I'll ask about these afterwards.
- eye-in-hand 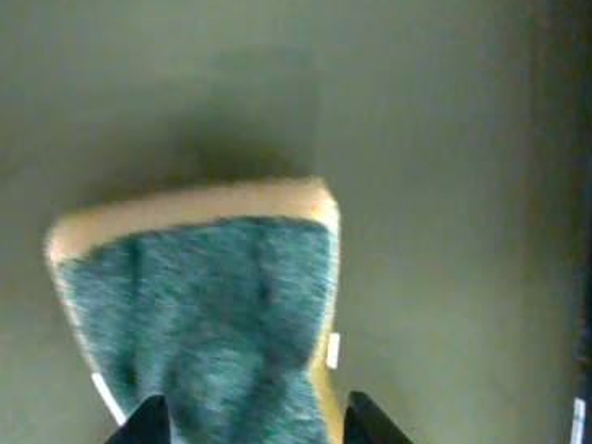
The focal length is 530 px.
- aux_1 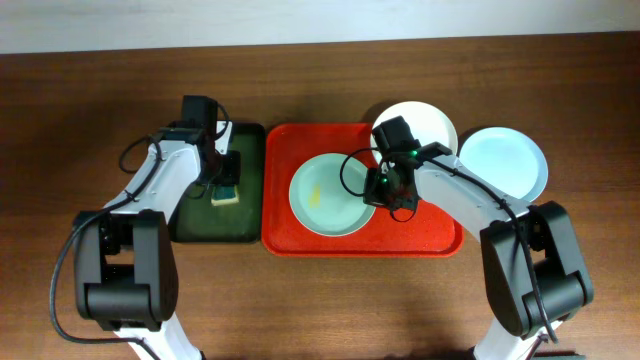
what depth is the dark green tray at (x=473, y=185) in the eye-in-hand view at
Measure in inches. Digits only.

4.7

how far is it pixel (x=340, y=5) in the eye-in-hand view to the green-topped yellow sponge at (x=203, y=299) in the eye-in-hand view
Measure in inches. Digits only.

2.6

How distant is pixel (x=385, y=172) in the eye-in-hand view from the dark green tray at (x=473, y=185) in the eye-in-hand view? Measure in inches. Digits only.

0.8

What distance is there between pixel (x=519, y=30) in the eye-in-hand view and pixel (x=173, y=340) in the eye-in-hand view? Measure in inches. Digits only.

3.8

